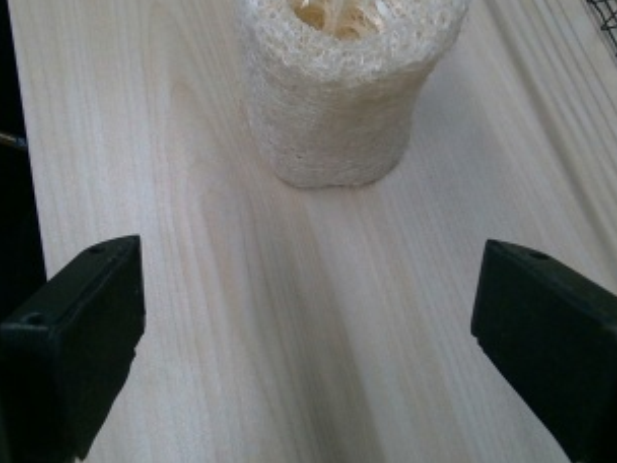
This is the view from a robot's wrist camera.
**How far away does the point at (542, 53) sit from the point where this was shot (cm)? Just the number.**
19.0

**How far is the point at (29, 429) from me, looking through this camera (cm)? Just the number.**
6.1

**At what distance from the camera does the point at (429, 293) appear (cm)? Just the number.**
16.7

